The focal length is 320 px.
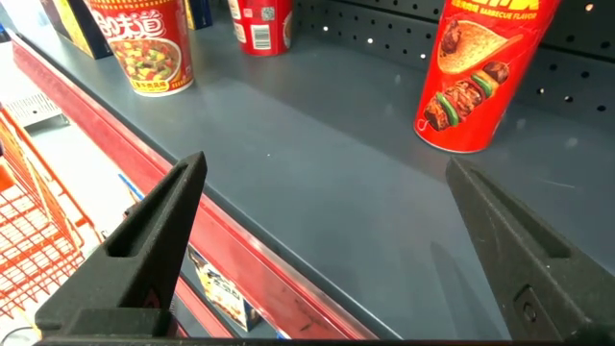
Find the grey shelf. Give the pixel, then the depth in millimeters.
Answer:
(317, 164), 233 millimeters

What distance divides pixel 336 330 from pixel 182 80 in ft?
0.877

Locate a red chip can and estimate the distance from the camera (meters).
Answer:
(480,71), 0.197 meters

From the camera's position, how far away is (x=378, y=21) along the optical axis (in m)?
0.368

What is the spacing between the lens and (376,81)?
321 mm

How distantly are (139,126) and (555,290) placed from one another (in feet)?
0.965

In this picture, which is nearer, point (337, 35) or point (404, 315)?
point (404, 315)

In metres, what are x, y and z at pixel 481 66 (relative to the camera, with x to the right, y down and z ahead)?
(0.110, -0.065, 0.195)

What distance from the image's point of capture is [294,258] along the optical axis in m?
0.181

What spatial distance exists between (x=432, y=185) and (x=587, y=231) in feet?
0.314

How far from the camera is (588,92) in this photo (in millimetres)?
277

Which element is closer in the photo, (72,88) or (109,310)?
(109,310)

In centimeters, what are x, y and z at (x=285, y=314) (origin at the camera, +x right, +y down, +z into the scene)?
(-1.2, 8.6, 18.9)

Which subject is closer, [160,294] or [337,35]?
[160,294]

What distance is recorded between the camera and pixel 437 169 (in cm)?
23.0

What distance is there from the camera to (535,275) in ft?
0.249

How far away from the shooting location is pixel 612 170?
232 mm

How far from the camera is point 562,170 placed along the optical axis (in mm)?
232

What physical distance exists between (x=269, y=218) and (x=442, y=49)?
0.159 meters
